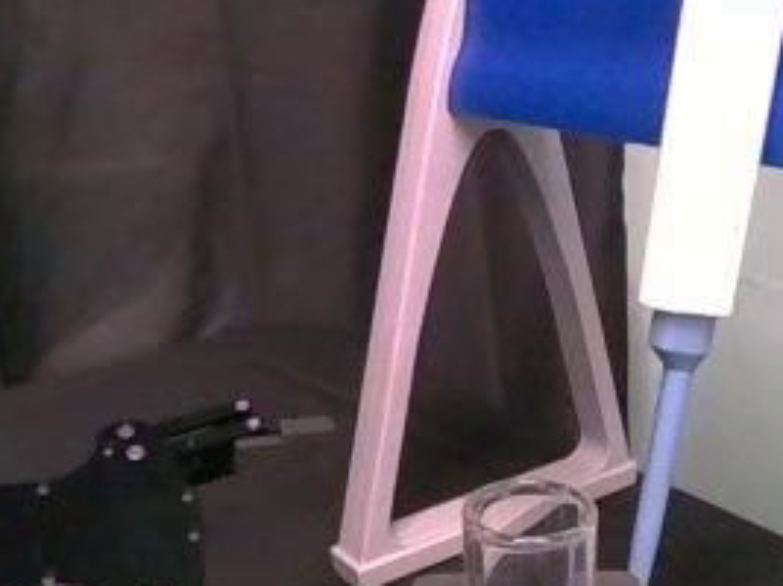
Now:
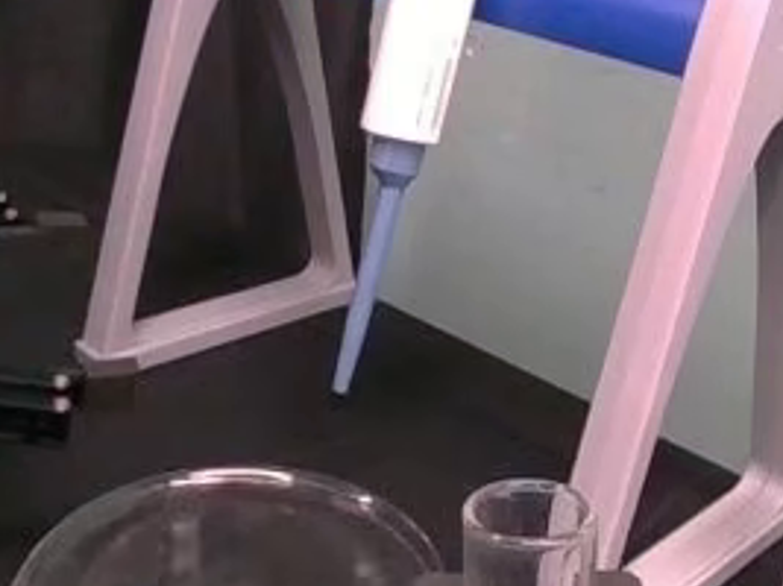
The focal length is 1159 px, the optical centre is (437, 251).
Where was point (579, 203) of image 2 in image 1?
out of view
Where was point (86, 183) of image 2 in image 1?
[337, 369]
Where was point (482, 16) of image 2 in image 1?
[771, 159]
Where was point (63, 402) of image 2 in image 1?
out of view
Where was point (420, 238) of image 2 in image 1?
[695, 400]
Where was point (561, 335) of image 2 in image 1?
out of view
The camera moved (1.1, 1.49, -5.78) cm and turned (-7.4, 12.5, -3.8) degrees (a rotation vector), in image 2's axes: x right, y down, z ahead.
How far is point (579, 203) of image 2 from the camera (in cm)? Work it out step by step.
In image 1: out of view, so can't triangulate
Estimated depth ≈ 93.1 cm
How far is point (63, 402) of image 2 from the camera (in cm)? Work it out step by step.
In image 1: out of view, so can't triangulate
Estimated depth ≈ 38.0 cm
